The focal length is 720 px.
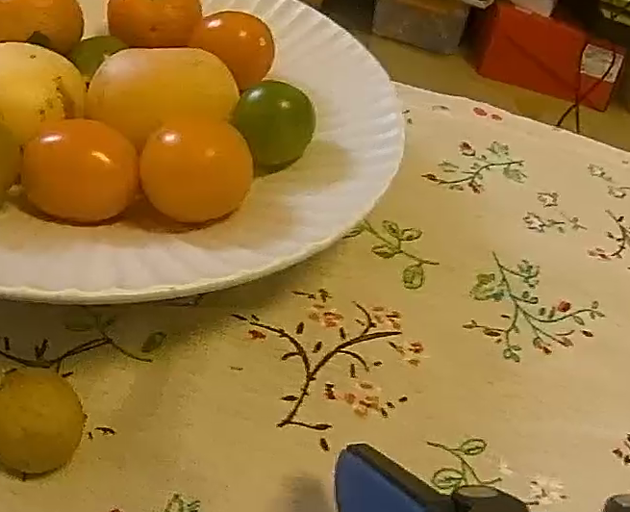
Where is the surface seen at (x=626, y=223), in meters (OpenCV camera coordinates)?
(0.138, -0.015, 0.292)

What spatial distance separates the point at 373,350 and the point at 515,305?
0.200 feet

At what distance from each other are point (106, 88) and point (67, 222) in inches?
1.80

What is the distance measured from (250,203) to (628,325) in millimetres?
142

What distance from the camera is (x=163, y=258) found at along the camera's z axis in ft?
0.60

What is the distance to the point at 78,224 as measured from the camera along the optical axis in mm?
208

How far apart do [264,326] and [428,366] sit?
5.0 cm

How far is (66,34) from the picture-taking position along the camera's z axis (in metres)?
0.25

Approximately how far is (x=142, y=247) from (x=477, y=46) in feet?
3.32

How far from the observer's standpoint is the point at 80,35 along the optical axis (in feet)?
0.84

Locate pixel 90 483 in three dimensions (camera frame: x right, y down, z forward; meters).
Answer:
(-0.053, 0.056, 0.163)

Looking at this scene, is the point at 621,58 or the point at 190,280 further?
the point at 621,58

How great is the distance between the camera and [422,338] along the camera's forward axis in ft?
0.71

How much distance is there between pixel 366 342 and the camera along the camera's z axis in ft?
0.69

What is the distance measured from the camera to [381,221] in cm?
25.1

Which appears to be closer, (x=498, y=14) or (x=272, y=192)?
(x=272, y=192)

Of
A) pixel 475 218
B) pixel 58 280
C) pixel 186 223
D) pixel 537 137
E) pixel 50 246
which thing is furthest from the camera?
pixel 537 137

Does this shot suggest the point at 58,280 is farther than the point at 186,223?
No

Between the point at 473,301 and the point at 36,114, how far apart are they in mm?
154

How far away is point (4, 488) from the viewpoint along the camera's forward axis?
0.517 ft

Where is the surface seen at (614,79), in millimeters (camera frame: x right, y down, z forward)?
(489, -276, 1050)

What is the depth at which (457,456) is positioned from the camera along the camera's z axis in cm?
18.8

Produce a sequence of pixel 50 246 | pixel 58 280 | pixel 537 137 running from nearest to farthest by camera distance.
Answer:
pixel 58 280, pixel 50 246, pixel 537 137
